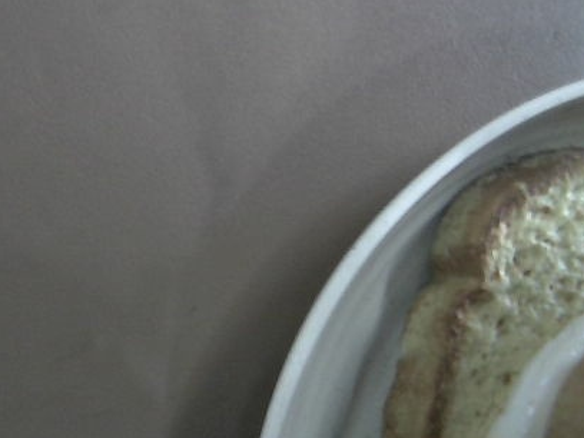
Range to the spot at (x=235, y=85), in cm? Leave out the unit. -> 15
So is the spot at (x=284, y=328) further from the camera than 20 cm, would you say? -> No.
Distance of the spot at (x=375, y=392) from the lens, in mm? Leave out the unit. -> 161
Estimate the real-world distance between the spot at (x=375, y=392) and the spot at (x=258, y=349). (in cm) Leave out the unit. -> 3
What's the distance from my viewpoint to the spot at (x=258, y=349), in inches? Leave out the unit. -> 6
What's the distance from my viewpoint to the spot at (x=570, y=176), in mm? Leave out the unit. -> 151
